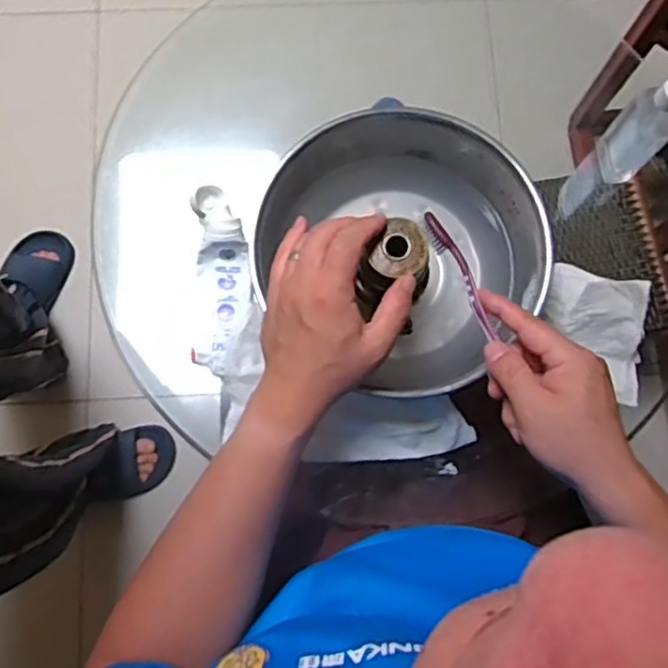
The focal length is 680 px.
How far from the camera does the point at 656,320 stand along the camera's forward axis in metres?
1.005

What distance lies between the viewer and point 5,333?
924mm

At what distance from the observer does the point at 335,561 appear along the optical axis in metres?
0.543

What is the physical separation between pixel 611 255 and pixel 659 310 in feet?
0.352

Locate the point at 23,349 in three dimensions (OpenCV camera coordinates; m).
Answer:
(-0.472, 0.024, 1.031)

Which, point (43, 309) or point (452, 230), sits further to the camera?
point (43, 309)

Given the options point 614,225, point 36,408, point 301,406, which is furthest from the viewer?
point 36,408

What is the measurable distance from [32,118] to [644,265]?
1153 millimetres

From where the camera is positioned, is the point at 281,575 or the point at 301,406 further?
the point at 281,575

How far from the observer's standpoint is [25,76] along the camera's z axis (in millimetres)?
1363

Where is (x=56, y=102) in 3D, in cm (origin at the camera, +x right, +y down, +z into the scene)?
(-54.8, -45.7, 133.9)

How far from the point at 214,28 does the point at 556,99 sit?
0.955m

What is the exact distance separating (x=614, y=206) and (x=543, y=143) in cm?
48.3

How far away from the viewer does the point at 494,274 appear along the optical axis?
2.016 feet

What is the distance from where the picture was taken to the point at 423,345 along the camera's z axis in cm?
61.7

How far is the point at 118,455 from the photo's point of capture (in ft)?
3.786

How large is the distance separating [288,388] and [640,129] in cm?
38.6

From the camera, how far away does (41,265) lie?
4.035 feet

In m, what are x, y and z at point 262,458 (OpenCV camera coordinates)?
(-0.051, 0.089, 0.483)

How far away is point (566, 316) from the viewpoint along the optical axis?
0.616 metres

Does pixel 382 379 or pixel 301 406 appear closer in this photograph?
pixel 301 406

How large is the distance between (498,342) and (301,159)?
0.758 feet

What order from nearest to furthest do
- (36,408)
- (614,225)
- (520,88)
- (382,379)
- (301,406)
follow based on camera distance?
1. (301,406)
2. (382,379)
3. (614,225)
4. (36,408)
5. (520,88)
